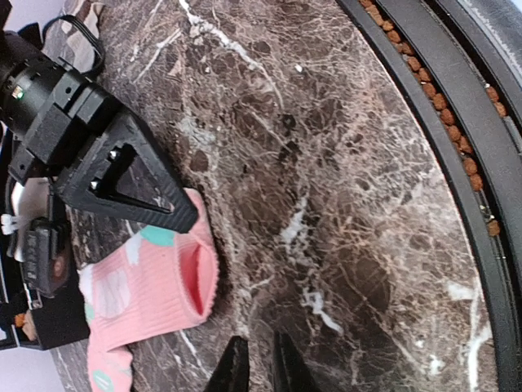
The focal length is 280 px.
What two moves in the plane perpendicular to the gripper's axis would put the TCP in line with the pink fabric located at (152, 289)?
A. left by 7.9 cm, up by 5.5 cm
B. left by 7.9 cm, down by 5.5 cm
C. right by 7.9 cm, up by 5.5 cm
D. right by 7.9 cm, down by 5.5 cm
B.
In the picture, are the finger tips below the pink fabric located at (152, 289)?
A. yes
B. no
A.
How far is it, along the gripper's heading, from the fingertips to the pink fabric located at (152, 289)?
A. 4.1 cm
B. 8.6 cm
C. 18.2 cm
B.
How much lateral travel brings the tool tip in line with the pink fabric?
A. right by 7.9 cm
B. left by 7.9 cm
B.
